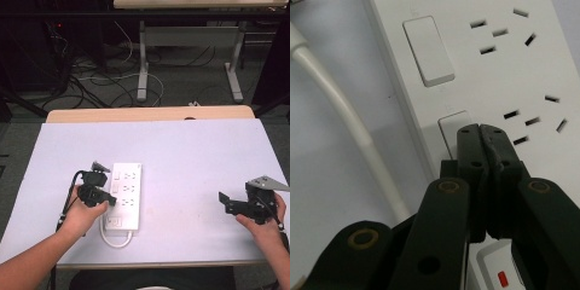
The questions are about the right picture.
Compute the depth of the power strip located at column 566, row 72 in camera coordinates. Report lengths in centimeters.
That's 12.2cm.

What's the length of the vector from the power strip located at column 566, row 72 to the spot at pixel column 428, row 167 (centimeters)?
That's roughly 8.1cm.

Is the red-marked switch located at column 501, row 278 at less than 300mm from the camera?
yes

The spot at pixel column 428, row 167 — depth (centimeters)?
11.6cm or so.

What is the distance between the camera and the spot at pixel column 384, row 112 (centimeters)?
I'd say 13.3cm.

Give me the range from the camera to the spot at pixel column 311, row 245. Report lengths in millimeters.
Its depth is about 123mm.

